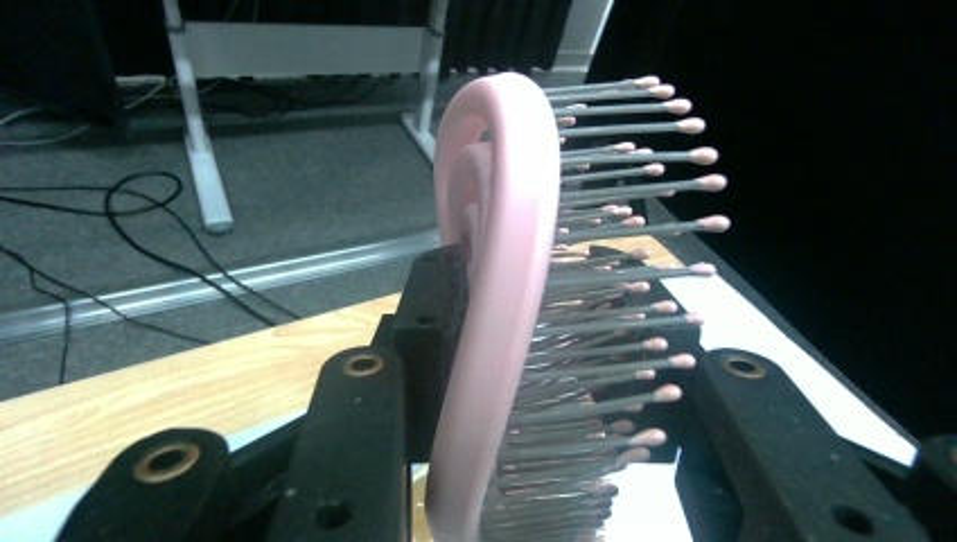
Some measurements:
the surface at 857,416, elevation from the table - 0.0 cm
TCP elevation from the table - 27.9 cm
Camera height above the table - 35.3 cm
